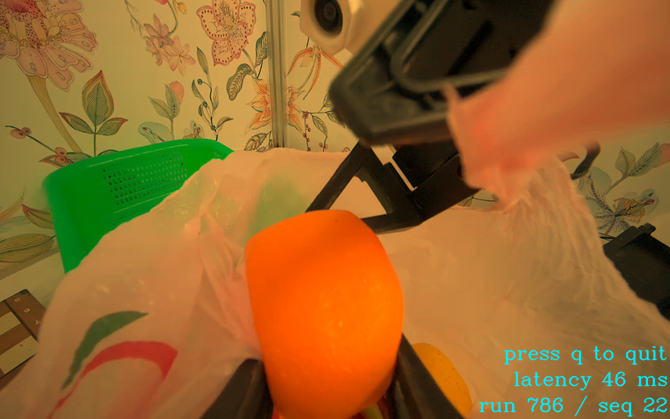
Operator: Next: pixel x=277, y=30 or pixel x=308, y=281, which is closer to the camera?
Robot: pixel x=308, y=281
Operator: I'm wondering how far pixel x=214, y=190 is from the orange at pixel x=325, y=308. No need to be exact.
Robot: 132 millimetres
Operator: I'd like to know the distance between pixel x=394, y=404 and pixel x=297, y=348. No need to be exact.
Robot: 42 millimetres
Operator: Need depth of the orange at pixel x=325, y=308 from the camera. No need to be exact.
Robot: 69 millimetres
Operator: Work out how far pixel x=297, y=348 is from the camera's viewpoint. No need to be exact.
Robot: 65 millimetres
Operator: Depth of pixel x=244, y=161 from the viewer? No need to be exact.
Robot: 180 millimetres
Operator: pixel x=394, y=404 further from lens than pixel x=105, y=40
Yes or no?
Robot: no
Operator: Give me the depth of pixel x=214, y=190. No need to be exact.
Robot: 166 millimetres
